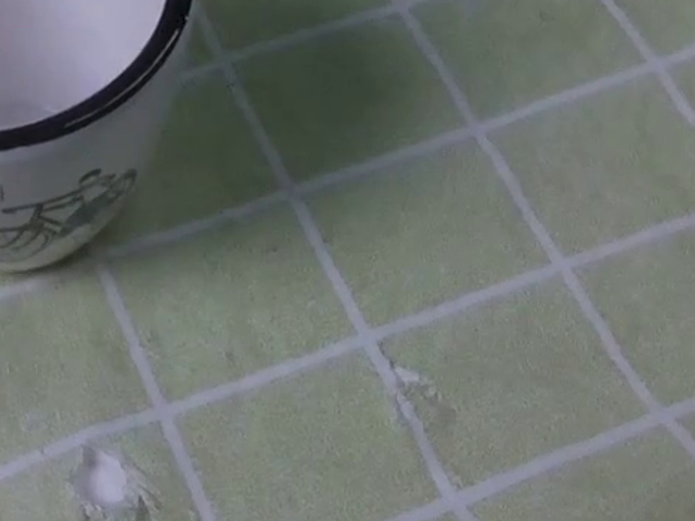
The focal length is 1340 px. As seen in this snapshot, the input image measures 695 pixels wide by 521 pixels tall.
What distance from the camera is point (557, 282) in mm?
306

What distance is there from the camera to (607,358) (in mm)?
299

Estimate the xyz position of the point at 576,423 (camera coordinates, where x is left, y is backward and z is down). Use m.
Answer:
(-0.047, -0.290, 0.034)

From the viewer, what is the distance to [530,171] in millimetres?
319

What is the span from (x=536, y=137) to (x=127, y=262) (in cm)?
10.1

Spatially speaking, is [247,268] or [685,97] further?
[685,97]

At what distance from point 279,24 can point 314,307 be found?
0.077m

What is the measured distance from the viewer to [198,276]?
0.966 feet

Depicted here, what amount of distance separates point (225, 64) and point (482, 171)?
0.066m

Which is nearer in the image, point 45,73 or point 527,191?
point 45,73

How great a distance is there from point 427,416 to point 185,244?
2.55 inches

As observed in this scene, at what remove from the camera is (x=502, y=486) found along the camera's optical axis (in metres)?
0.281

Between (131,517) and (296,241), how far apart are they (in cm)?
7.3

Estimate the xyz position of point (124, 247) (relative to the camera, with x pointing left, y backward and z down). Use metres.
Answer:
(0.049, -0.295, -0.003)

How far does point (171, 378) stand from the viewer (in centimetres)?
28.2

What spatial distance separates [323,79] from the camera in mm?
324

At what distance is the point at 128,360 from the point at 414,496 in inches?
2.58

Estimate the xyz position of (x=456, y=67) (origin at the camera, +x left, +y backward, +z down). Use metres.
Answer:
(-0.025, -0.330, -0.046)

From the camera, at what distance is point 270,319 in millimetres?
292

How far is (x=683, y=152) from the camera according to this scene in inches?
12.87
